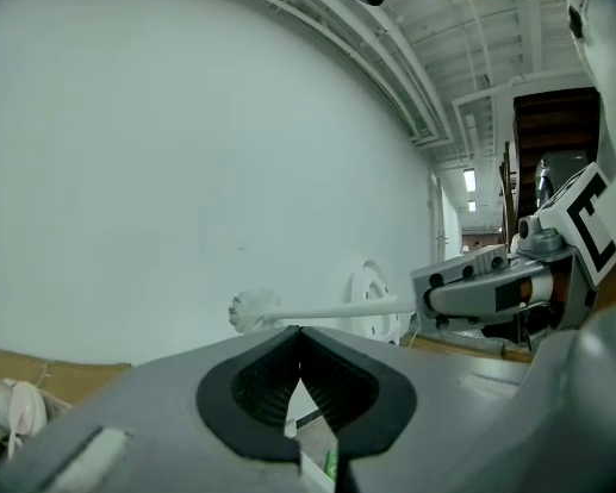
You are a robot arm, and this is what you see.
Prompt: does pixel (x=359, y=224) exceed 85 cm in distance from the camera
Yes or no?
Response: Yes.

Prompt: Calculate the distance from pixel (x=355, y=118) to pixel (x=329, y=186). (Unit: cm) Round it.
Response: 68

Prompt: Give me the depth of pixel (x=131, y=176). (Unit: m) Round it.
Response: 0.37

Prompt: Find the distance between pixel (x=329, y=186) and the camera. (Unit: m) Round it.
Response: 0.91

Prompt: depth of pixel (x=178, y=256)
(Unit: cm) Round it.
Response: 48

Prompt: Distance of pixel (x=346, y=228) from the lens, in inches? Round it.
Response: 39

